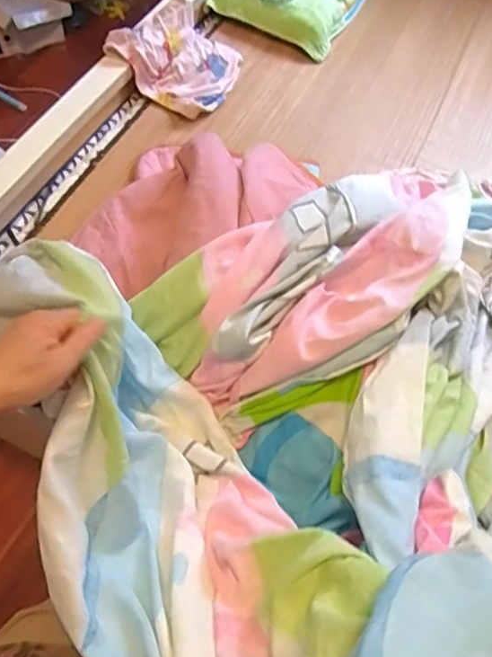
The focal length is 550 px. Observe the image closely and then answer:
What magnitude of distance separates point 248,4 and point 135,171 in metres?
0.500

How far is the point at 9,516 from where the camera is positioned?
1.019 metres

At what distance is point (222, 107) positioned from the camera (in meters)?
1.031

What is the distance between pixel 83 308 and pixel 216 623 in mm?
305

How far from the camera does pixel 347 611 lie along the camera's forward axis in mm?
419

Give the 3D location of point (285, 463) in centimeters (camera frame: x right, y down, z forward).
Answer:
(4.9, 16.8, 67.9)

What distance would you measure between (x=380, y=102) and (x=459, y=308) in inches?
22.85

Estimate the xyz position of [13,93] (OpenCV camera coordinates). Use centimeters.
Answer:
(-67.6, -68.4, 159.6)

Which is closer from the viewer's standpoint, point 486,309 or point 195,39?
point 486,309

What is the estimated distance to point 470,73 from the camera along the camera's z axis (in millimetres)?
1170

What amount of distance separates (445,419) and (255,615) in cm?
29.7

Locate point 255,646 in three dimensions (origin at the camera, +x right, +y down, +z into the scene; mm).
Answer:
(9, 292, 497)

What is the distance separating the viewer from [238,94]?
3.455 ft

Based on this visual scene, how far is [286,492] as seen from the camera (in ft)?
2.194

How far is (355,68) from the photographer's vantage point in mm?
1140

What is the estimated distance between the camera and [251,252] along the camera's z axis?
69.9 centimetres

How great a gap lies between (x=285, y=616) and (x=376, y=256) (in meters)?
0.443

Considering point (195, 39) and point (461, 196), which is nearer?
point (461, 196)

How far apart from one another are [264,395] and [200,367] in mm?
89

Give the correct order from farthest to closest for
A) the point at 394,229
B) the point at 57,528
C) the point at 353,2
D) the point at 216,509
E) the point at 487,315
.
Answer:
the point at 353,2 → the point at 487,315 → the point at 394,229 → the point at 216,509 → the point at 57,528

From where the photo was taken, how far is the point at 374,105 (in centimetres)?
109.3

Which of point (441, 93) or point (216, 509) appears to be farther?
point (441, 93)

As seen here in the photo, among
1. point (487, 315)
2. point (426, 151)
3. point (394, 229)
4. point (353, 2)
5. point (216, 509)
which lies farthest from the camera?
point (353, 2)
